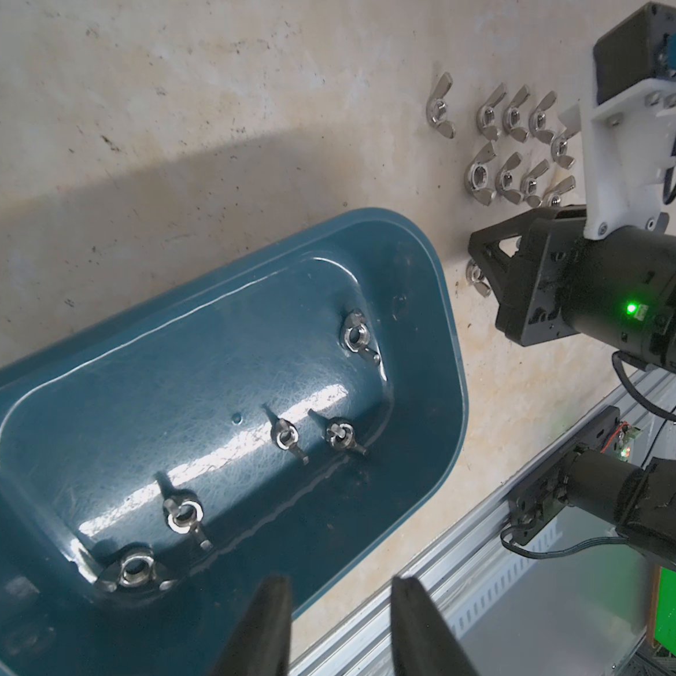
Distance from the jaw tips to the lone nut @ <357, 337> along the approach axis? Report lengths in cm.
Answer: 17.6
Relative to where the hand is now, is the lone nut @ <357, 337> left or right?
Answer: right
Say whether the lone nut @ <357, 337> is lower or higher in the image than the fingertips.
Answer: higher
